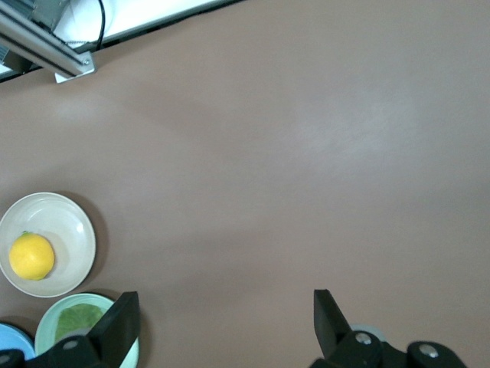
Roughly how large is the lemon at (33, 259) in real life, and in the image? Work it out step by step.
Physical span ≈ 8.2 cm
Edge pixels: (15, 240), (47, 273)
Span in pixels = √((47 - 15)² + (273 - 240)²) = 46 px
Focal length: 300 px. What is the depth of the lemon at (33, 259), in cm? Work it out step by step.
Depth = focal length · physical span / span in pixels = 300 · 8.2 / 46 = 53.5 cm
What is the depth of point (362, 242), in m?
0.523
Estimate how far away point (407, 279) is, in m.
0.515
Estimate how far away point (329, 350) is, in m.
0.116
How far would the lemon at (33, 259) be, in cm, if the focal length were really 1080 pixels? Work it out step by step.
Depth = focal length · physical span / span in pixels = 1080 · 8.2 / 46 = 192.5 cm
